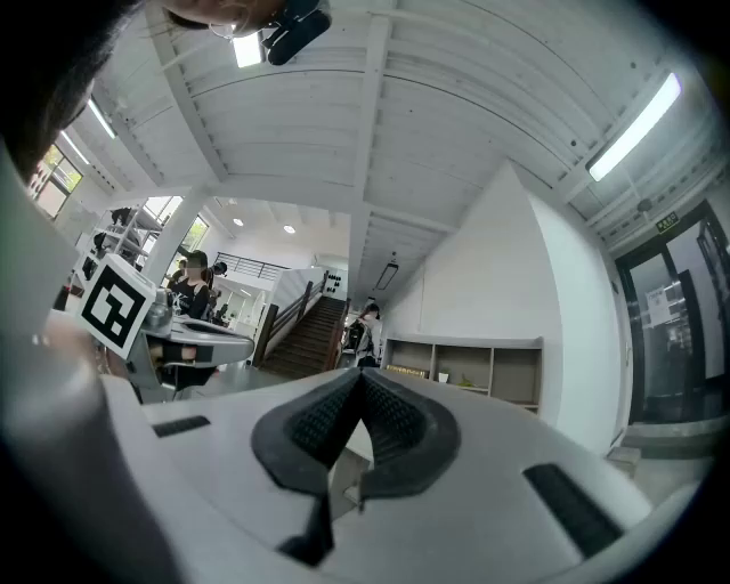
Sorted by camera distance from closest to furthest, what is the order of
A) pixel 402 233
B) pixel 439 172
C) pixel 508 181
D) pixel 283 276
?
pixel 508 181 → pixel 439 172 → pixel 402 233 → pixel 283 276

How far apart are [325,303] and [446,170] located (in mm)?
5496

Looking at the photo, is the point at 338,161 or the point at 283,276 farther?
the point at 283,276

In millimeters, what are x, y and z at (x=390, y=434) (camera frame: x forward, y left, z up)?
(76, -13, -80)

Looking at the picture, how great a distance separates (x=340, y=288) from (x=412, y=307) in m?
4.192

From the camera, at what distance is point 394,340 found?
3.781 ft

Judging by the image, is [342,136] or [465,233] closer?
[342,136]

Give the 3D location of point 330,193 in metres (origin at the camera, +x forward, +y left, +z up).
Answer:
(1.881, 0.431, 1.125)

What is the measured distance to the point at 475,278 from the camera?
1.431 meters

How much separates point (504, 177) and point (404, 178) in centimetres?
99.0

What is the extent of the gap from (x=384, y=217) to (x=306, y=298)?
3803 mm

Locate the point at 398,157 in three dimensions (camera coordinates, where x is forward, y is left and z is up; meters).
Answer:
(1.429, -0.318, 1.265)

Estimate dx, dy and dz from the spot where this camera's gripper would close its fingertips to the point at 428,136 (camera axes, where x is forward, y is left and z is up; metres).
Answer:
(1.052, -0.549, 1.370)

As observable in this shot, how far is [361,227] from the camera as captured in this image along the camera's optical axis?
2.325 m

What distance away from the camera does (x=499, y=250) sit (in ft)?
3.810

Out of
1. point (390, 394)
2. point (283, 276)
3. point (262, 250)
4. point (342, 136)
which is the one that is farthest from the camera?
point (262, 250)

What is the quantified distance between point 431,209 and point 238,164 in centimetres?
254.1

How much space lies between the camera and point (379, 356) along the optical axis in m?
2.119

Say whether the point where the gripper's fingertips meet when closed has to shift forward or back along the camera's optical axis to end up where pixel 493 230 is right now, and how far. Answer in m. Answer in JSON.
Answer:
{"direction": "forward", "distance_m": 1.156}

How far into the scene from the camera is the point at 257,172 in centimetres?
174.9

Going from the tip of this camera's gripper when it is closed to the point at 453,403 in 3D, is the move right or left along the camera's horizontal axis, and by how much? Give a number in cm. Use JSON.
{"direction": "right", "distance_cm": 4.7}

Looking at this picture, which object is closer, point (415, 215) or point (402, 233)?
point (415, 215)

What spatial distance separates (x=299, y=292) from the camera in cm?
467.1

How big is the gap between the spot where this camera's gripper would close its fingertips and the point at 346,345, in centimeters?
217.7

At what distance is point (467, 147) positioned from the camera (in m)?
1.149

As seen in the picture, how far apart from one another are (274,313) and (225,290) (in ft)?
17.773

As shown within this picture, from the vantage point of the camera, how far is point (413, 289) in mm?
3207
